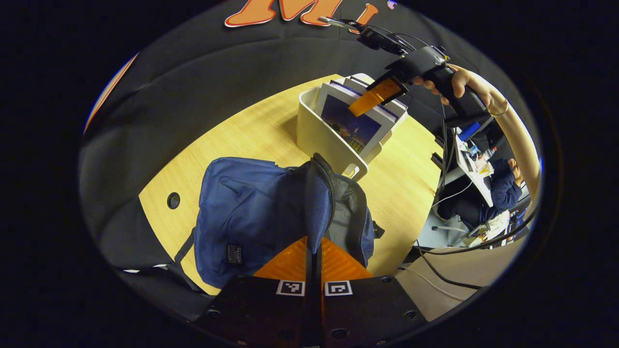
far object point x=409, y=171 vs the blue schoolbag at x=256, y=212: Point x=409, y=171
point x=414, y=167 camera depth: 49 cm
point x=235, y=181 distance to camera: 28 cm
